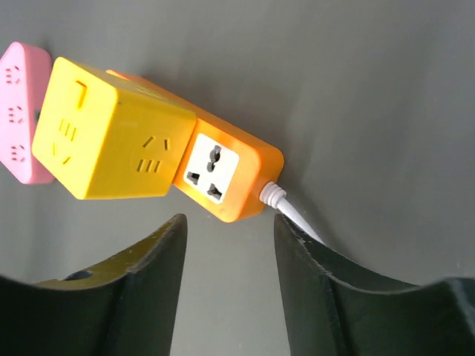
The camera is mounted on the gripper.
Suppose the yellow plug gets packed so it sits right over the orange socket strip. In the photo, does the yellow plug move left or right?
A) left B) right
B) right
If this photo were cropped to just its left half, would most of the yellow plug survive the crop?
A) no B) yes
B) yes
